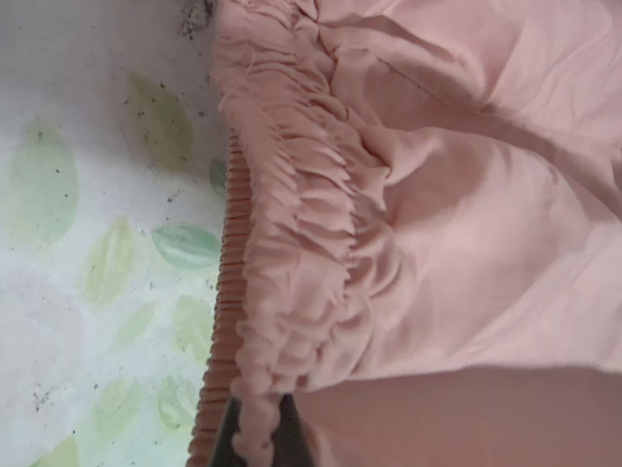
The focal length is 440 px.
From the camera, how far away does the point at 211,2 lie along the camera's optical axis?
0.175m

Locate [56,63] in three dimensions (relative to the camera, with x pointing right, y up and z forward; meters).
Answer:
(-0.096, 0.060, 0.152)

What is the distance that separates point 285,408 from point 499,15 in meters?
0.167

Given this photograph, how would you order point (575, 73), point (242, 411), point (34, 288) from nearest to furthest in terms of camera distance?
point (242, 411)
point (34, 288)
point (575, 73)

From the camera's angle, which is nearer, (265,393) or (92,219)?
(265,393)

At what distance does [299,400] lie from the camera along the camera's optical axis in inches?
5.81

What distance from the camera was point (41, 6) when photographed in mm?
144

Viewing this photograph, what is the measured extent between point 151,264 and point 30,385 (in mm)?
65

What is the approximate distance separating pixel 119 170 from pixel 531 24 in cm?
18.1

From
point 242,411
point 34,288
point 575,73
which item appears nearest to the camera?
point 242,411

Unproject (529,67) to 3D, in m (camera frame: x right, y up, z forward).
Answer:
(0.094, 0.068, 0.198)

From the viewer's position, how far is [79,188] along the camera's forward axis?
16.9cm

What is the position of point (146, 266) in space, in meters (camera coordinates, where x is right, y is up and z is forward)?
(-0.073, -0.013, 0.193)

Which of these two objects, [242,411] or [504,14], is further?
[504,14]

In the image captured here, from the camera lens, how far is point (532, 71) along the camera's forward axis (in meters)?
0.201

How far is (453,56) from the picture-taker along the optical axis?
0.186 metres

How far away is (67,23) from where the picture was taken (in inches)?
5.89

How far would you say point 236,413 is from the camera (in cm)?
9.1

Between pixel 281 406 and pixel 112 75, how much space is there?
135mm

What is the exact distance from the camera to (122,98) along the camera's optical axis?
0.168 m
